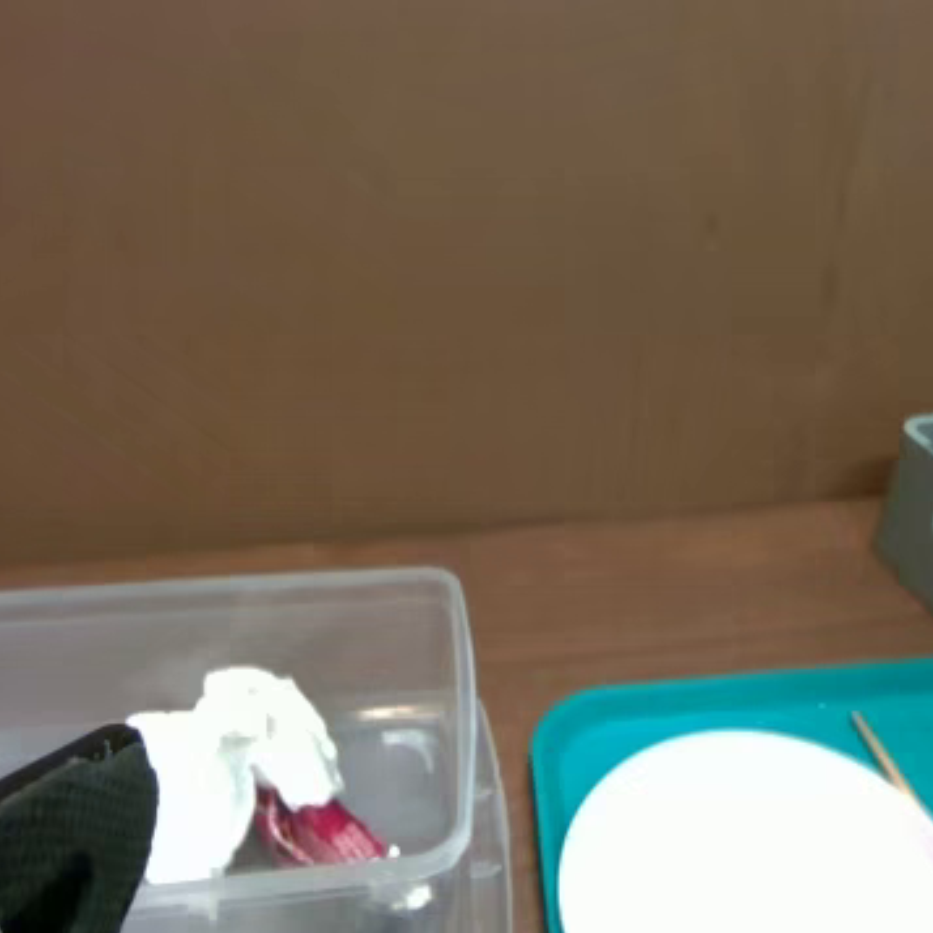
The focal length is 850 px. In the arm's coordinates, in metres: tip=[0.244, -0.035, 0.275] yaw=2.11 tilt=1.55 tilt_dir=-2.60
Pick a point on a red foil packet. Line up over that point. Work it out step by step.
Red foil packet: pixel (312, 834)
Going straight down, the gripper lands: below the picture
Error right in the picture: about -0.113 m
Error up in the picture: about 0.204 m
Picture right, in the arm's axes = (cos(yaw), sin(yaw)) = (cos(2.11), sin(2.11)) = (-0.513, 0.858)
Picture up, in the arm's axes = (-sin(yaw), cos(yaw)) = (-0.858, -0.513)
Move = error right * picture right + error up * picture up = -0.113 * (-0.513, 0.858) + 0.204 * (-0.858, -0.513) = (-0.117, -0.202) m
Goal = tip + move = (0.244, -0.035) + (-0.117, -0.202) = (0.127, -0.237) m
Distance to move = sqrt((-0.117)^2 + (-0.202)^2) = 0.233 m
Lined up before the move (within 0.02 m)? 0.233 >= 0.02, so no
